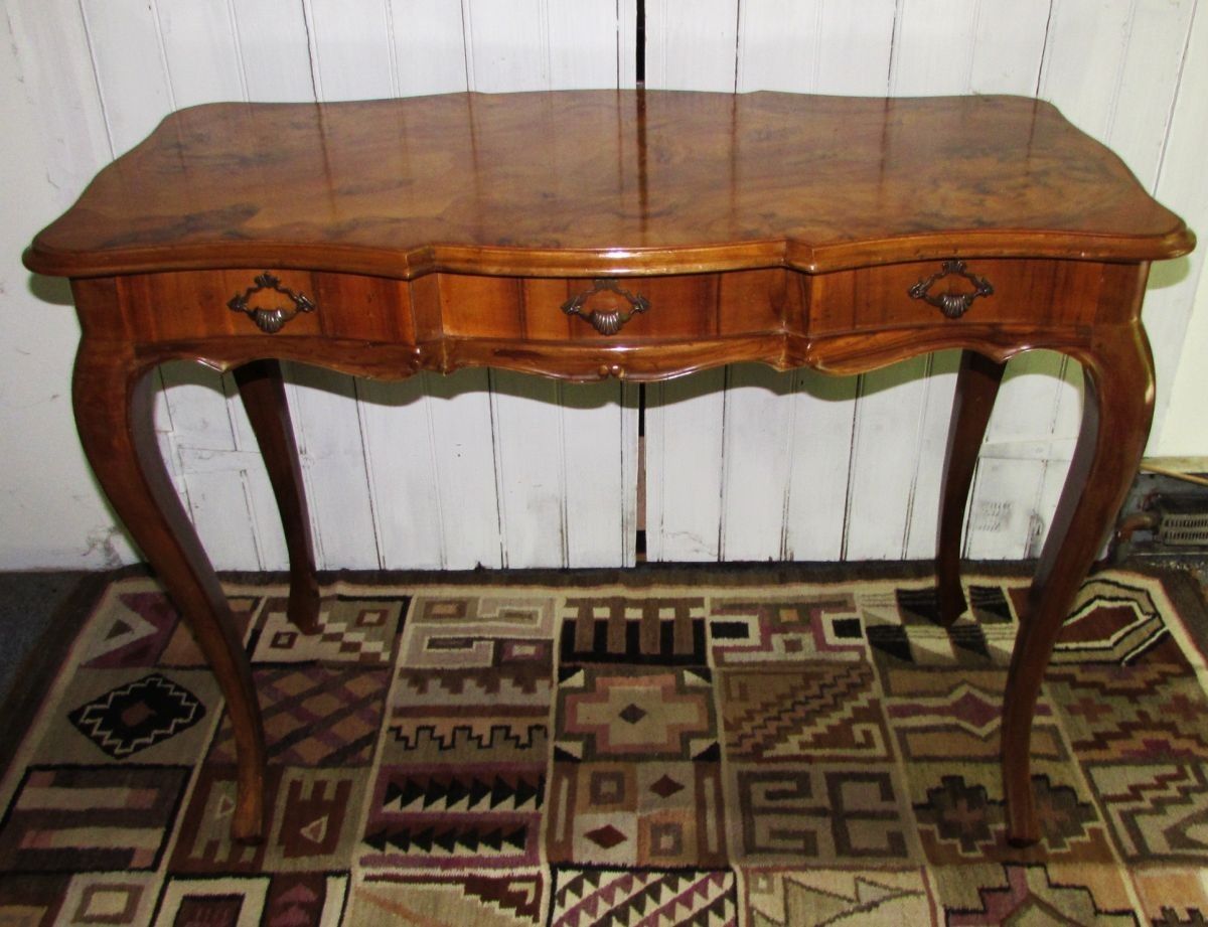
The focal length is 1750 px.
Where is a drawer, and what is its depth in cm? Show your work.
Pixel: (605, 308)
Opposite edges: (417, 308), (797, 301)
Size in pixels = √((797 - 417)² + (308 - 301)²) = 380 px
Actual size ≈ 36.4 cm
Distance = focal length × actual size / size in pixels = 1750 × 36.4 / 380 = 167.6 cm
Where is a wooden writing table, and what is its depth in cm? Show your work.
Pixel: (609, 285)
Opposite edges: (34, 268), (1192, 243)
Size in pixels = √((1192 - 34)² + (268 - 243)²) = 1158 px
Actual size ≈ 112.7 cm
Distance = focal length × actual size / size in pixels = 1750 × 112.7 / 1158 = 170.3 cm
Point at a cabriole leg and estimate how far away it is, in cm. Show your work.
Pixel: (1075, 539)
Opposite edges: (1010, 840), (1134, 322)
Size in pixels = √((1134 - 1010)² + (840 - 322)²) = 533 px
Actual size ≈ 54.4 cm
Distance = focal length × actual size / size in pixels = 1750 × 54.4 / 533 = 178.6 cm
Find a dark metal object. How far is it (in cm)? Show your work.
Pixel: (605, 315)
Opposite edges: (562, 307), (648, 307)
Size in pixels = 648 - 562 = 86 px
Actual size ≈ 8.3 cm
Distance = focal length × actual size / size in pixels = 1750 × 8.3 / 86 = 168.9 cm
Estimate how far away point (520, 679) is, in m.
2.25
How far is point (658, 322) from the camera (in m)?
1.68
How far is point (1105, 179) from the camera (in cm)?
173.2
